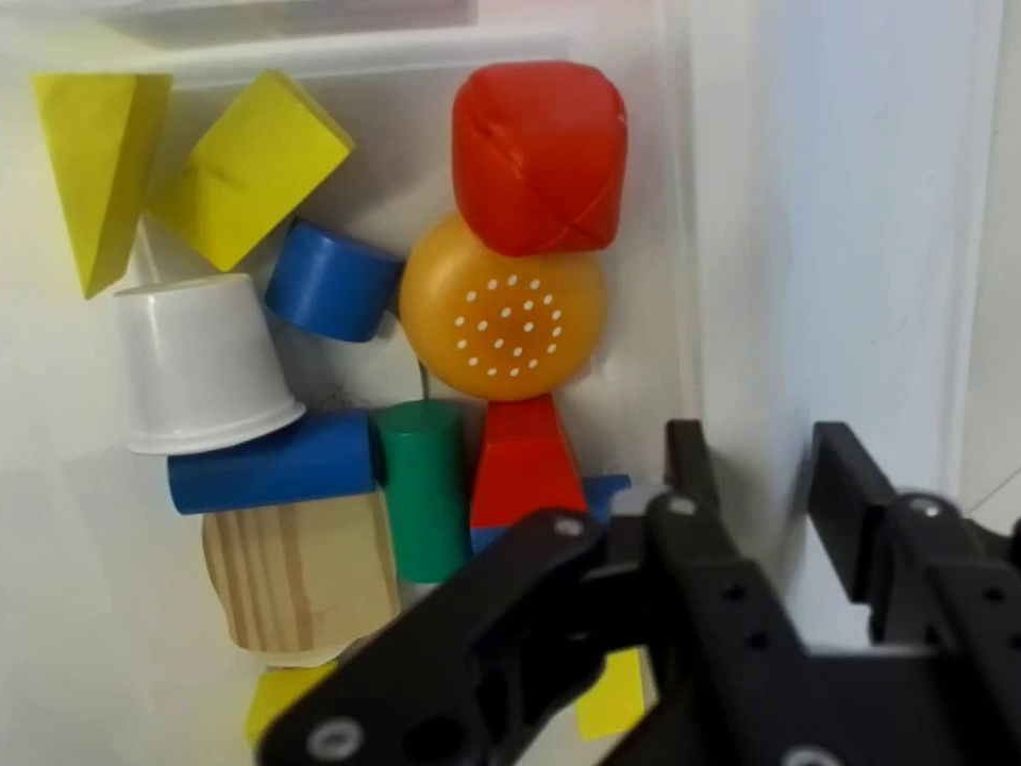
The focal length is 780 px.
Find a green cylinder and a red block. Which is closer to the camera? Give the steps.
Green cylinder: pixel (424, 495), depth ≈ 26.8 cm
Red block: pixel (540, 159), depth ≈ 21.0 cm
Comparison: 21.0 < 26.8
Closer to the camera: red block
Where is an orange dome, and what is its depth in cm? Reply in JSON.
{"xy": [507, 309], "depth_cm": 25.7}
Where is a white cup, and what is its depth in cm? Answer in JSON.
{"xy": [204, 363], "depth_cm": 22.2}
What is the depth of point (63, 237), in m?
0.243
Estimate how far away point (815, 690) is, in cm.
7.8
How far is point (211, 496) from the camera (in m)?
0.245
